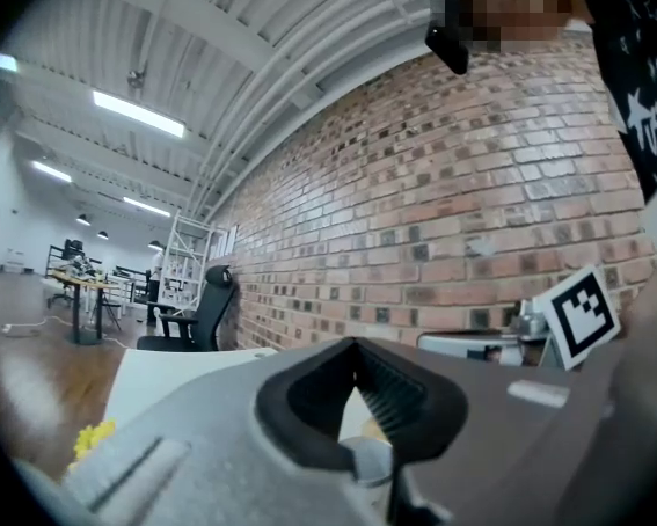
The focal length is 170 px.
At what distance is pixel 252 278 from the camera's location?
3.667 ft

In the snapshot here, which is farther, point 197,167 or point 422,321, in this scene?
point 197,167

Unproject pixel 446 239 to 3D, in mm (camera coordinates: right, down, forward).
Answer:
(301, -58, 385)

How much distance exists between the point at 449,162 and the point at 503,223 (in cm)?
24.2

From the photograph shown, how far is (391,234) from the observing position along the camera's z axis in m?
0.500

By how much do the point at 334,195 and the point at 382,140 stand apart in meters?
0.306

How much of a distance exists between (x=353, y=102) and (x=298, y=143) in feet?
1.647

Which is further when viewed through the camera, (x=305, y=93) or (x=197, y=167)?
(x=197, y=167)

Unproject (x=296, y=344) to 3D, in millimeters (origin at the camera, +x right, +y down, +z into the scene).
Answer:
(-140, 344, 705)

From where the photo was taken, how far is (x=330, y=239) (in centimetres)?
67.8

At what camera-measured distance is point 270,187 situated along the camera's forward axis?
48.99 inches

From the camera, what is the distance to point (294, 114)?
4.546 feet

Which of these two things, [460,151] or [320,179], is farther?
[320,179]

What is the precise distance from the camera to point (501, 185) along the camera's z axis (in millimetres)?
293

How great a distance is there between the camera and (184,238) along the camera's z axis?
3.005 meters

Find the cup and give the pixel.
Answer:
(370, 461)

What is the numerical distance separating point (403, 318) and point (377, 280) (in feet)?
0.435

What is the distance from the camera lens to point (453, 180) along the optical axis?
386 millimetres
